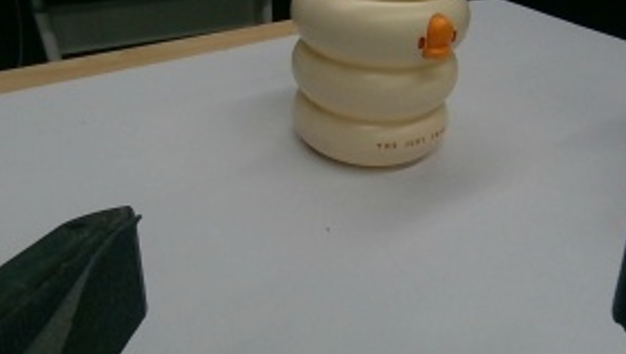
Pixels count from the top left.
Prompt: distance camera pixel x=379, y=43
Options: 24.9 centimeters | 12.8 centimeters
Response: 24.9 centimeters

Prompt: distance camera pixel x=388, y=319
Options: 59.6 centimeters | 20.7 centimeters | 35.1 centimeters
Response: 20.7 centimeters

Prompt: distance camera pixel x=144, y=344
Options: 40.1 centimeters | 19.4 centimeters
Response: 19.4 centimeters

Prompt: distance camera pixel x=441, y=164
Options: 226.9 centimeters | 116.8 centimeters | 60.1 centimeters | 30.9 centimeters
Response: 30.9 centimeters

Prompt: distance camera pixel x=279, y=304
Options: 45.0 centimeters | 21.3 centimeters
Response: 21.3 centimeters

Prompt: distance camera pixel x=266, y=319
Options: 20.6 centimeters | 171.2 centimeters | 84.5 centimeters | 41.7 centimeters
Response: 20.6 centimeters

